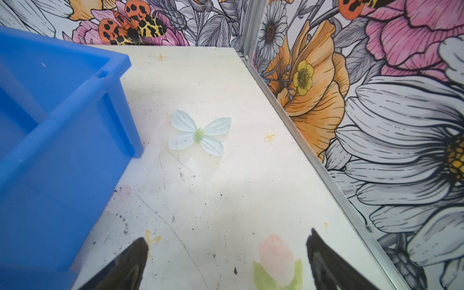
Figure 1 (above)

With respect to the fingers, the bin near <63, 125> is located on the left.
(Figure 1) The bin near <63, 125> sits 0.104 m from the camera.
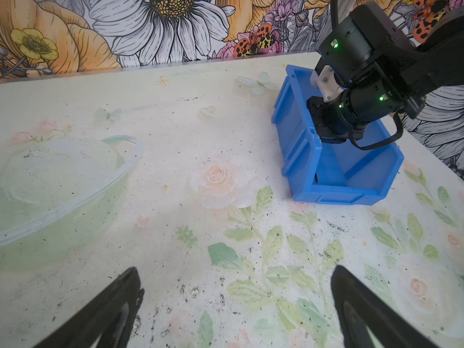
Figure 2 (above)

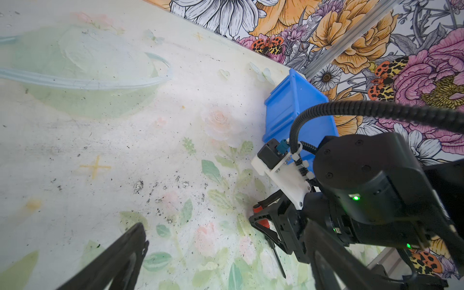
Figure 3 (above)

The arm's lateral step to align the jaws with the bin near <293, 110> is 0.150 m right.
